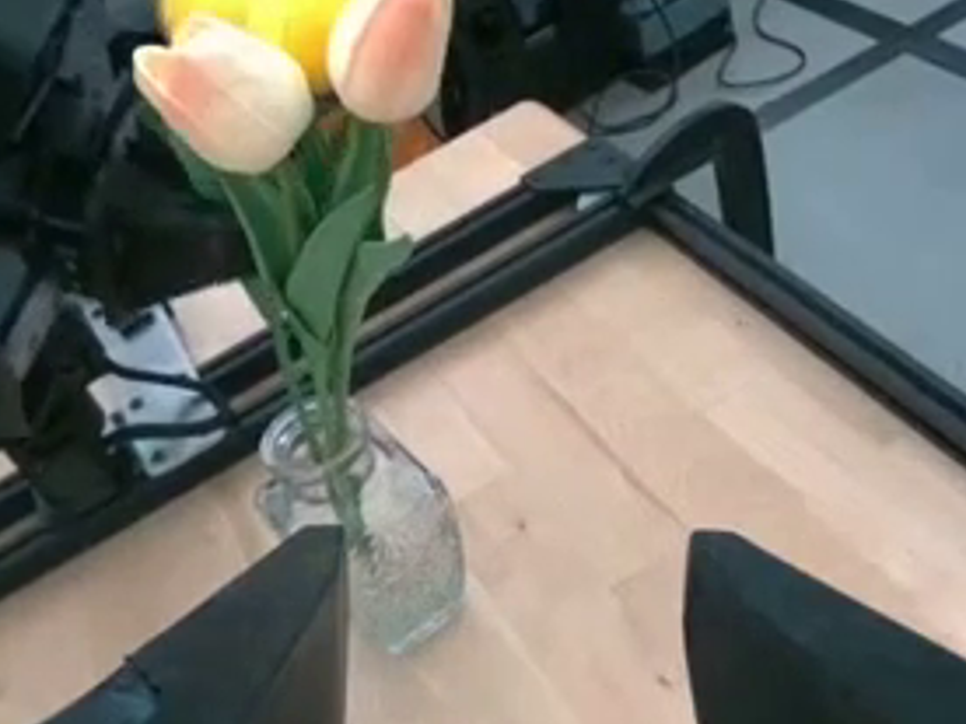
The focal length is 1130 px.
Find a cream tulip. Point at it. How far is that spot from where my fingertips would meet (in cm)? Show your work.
Where the fingertips would meet: at (526, 565), depth ≈ 10.9 cm
Cream tulip: at (222, 82), depth ≈ 28.8 cm
Ahead = object depth - fingertip depth = 28.8 - 10.9 = 17.9 cm
Right of the fingertips ≈ -6.0 cm
Down from the fingertips ≈ -9.3 cm
Total distance = sqrt(ahead^2 + right^2 + down^2) = sqrt(17.9^2 + (-6.0)^2 + (-9.3)^2) = 21.0 cm
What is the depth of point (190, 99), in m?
0.29
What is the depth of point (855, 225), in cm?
191.6
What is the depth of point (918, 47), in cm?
222.1
